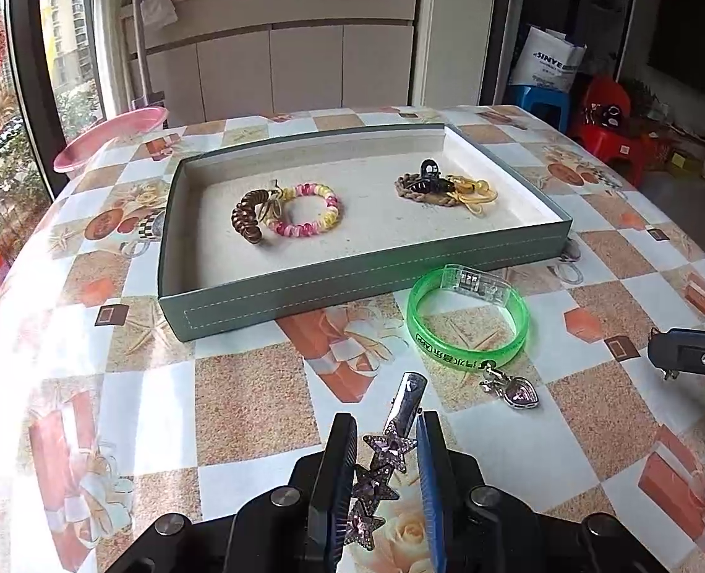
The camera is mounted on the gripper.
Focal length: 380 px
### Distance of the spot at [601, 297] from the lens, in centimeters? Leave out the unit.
24.3

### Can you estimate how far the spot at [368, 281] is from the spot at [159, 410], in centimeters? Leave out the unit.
14.3

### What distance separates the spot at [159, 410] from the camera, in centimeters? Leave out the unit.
18.0

